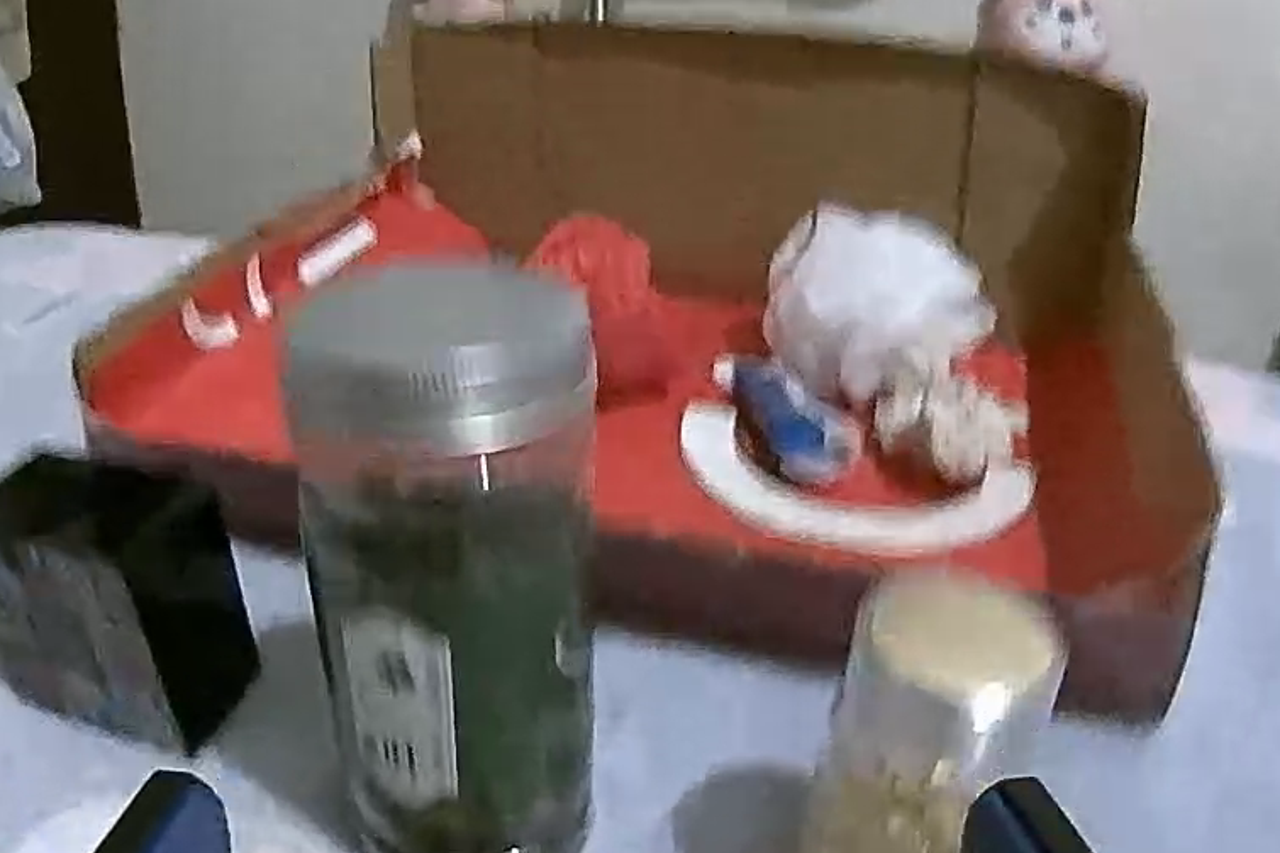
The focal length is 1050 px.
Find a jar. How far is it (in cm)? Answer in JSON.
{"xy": [441, 384], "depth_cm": 16.3}
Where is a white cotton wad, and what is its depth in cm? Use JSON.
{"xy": [865, 292], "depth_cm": 39.6}
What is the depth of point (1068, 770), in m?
0.249
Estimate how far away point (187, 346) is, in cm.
38.7
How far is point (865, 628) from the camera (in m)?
0.186
